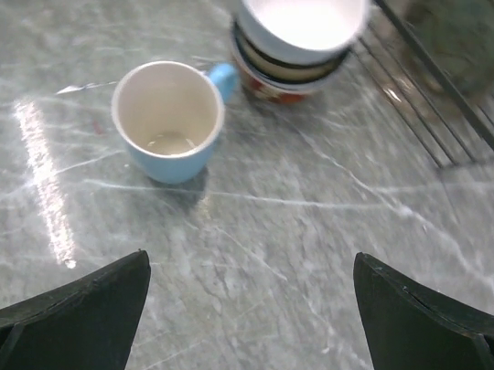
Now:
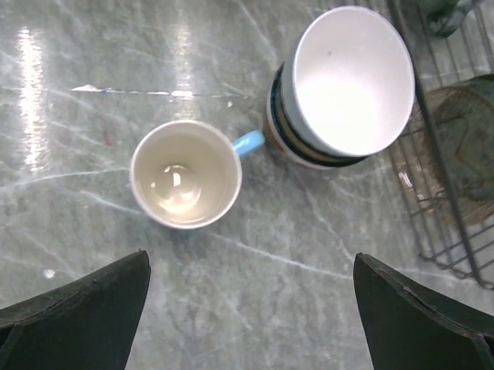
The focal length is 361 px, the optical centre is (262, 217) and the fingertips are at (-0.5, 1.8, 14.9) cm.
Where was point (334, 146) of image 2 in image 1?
[302, 46]
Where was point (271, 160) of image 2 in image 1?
[257, 112]
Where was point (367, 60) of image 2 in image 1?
out of view
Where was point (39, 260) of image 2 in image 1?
[59, 253]
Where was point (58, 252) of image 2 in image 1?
[74, 242]
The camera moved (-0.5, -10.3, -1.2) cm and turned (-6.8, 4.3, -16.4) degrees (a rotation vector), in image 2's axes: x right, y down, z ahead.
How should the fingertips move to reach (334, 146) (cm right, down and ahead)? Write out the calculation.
In image 1: (302, 46)
Lens distortion: small
Corrected for the turn = (302, 46) rotated by (6.8, -4.3, 16.4) degrees = (332, 9)
Parallax in y = 9 − 146 = -137 px
Pixels from centre = 9 − 217 = -208 px
Depth = (focal length × move down − pixels from centre × move ahead) ÷ parallax = (361 × (-10.3) − (-208) × (-1.2)) ÷ (-137) = (-3718.3 − 249.6) ÷ (-137) = -3967.9 ÷ (-137) = 29.0 cm
Right of the camera = (x − centre x) × depth ÷ focal length = (334 − 262) × 29.0 ÷ 361 = 5.8 cm
Down from the camera = (y − centre y) × depth ÷ focal length = (146 − 217) × 29.0 ÷ 361 = -5.7 cm
Offset = (right, down, depth) − fingertips = (5.8, -5.7, 29.0) − (-0.5, 1.8, 14.9) = (6.3, -7.5, 14.1) cm
Would the fingertips close on that exact spot? no
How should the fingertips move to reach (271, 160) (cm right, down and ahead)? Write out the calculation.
In image 1: (257, 112)
Lens distortion: small
Corrected for the turn = (257, 112) rotated by (6.8, -4.3, 16.4) degrees = (267, 63)
Parallax in y = 63 − 160 = -97 px
Pixels from centre = 63 − 217 = -154 px
Depth = (focal length × move down − pixels from centre × move ahead) ÷ parallax = (361 × (-10.3) − (-154) × (-1.2)) ÷ (-97) = (-3718.3 − 184.8) ÷ (-97) = -3903.1 ÷ (-97) = 40.2 cm
Right of the camera = (x − centre x) × depth ÷ focal length = (271 − 262) × 40.2 ÷ 361 = 1.0 cm
Down from the camera = (y − centre y) × depth ÷ focal length = (160 − 217) × 40.2 ÷ 361 = -6.3 cm
Offset = (right, down, depth) − fingertips = (1.0, -6.3, 40.2) − (-0.5, 1.8, 14.9) = (1.5, -8.1, 25.3) cm
Would the fingertips close on that exact spot? no
